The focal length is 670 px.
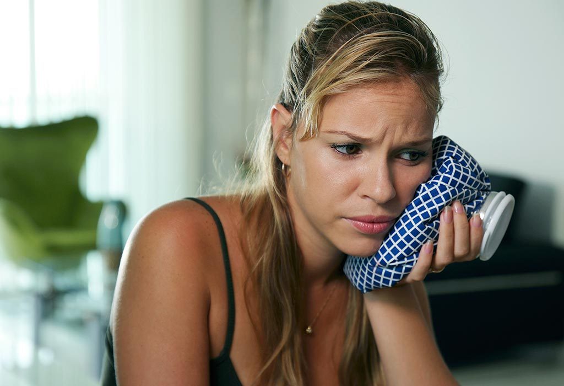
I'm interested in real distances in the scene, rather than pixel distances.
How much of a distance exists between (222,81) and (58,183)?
2.07 metres

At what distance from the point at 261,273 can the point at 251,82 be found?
5175 mm

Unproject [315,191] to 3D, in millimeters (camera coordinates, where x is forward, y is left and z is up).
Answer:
(1100, -56, 2)

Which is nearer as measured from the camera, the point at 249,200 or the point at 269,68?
the point at 249,200

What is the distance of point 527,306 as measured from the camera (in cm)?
321

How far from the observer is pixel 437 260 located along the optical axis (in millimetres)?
1143

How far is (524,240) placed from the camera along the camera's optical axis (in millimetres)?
3629

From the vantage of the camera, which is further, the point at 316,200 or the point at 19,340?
the point at 19,340

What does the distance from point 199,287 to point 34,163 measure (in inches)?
148

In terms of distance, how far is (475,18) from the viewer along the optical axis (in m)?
3.73

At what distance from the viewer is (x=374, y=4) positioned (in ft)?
3.68

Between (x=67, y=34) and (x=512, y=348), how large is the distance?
382cm

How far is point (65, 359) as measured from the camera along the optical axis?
3332 millimetres

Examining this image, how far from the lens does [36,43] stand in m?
4.92

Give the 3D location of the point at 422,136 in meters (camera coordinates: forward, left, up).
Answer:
(1.05, -0.22, 0.09)

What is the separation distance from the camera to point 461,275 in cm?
304

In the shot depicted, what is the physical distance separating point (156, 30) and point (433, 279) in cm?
361

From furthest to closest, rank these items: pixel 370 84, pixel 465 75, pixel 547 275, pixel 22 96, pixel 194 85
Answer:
pixel 194 85 > pixel 22 96 > pixel 465 75 > pixel 547 275 > pixel 370 84

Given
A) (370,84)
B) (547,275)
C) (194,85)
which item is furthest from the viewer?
(194,85)

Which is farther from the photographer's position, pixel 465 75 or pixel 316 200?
pixel 465 75

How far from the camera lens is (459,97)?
379cm

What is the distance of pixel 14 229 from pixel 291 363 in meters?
3.21

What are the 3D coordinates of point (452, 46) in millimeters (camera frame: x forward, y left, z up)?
(3791, -971, 836)
